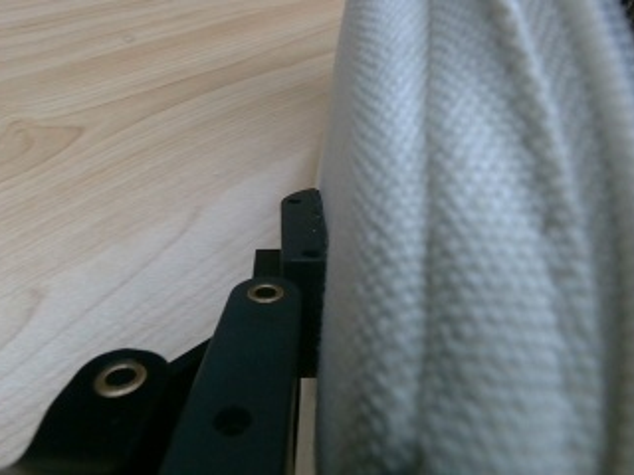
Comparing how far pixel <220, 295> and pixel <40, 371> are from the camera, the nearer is pixel <40, 371>.
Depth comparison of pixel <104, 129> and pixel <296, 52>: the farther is pixel <296, 52>.
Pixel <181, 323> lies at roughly 5.8 inches from the camera.
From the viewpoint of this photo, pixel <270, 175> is 7.6 inches away.
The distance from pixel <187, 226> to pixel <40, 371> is 2.7 inches.
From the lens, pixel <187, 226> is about 6.6 inches away.
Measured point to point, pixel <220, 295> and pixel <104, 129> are 3.7 inches apart.
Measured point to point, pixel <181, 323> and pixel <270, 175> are 3.1 inches apart.
